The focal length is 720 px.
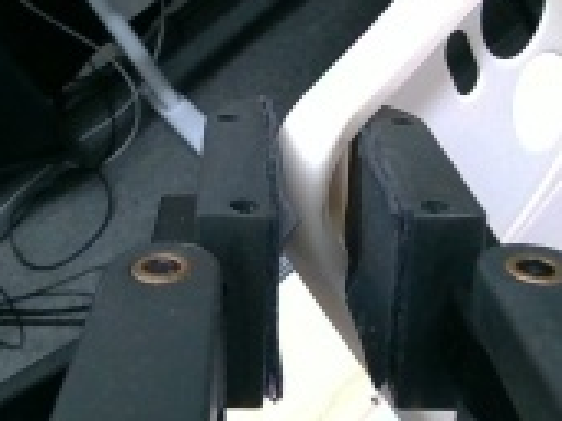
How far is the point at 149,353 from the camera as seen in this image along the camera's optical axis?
0.064 meters

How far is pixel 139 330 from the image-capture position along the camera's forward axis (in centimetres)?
6.7

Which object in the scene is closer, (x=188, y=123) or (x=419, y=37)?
(x=419, y=37)

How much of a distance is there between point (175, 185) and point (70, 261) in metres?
0.266

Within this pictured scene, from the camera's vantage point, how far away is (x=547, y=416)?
0.061 m

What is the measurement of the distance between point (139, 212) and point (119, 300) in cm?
143.5

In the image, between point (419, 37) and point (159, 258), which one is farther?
point (419, 37)

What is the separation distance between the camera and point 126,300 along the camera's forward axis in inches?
2.79

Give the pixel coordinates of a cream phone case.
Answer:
(537, 149)

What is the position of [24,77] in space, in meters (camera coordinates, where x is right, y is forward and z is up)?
(-0.531, 1.451, 0.276)

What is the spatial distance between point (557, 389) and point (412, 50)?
0.064 metres

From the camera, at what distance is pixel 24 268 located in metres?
1.521

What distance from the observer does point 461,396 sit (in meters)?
0.083

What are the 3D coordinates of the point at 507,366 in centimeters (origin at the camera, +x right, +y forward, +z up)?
(2.2, 6.9, -1.5)

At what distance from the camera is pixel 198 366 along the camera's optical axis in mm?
63

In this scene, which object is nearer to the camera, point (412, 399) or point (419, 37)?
point (412, 399)

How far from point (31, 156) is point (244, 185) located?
1.616 m

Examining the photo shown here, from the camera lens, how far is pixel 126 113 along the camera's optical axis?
5.693ft
